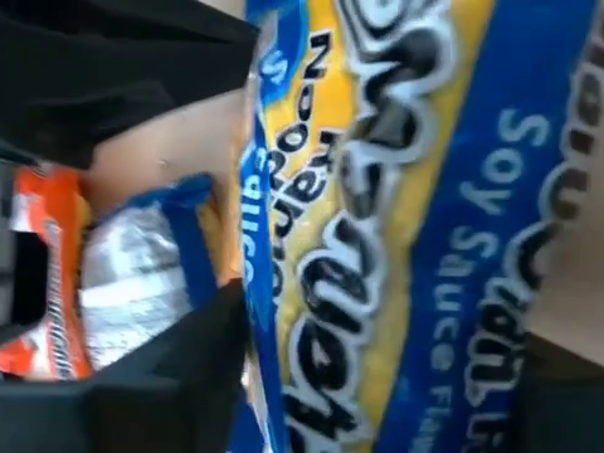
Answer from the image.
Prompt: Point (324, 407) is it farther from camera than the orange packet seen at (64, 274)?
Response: Nope

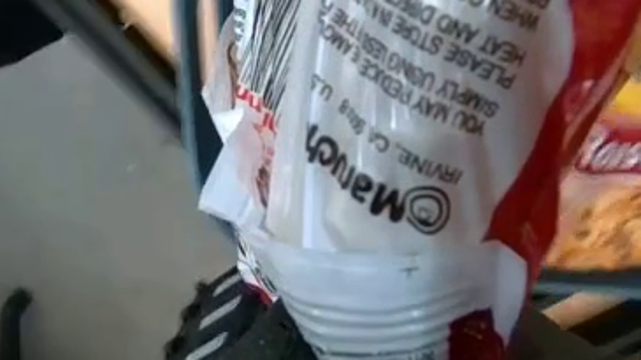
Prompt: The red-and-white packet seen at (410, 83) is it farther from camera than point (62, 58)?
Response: Nope

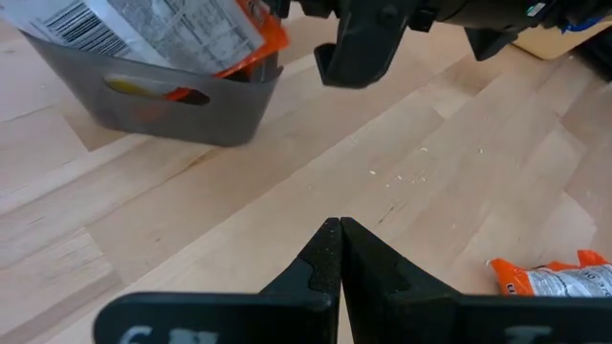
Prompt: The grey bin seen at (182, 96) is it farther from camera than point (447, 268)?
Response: Nope

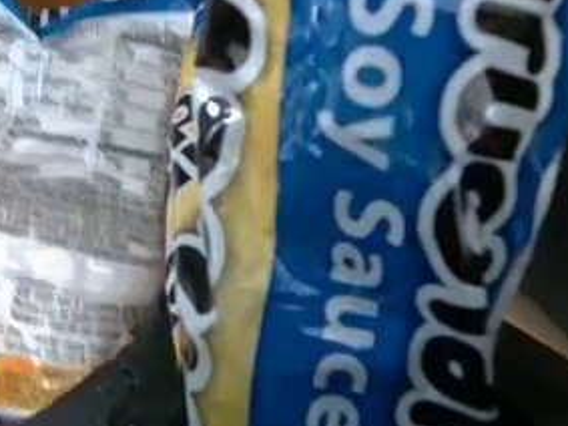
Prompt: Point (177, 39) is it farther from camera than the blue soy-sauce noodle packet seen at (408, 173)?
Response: Yep

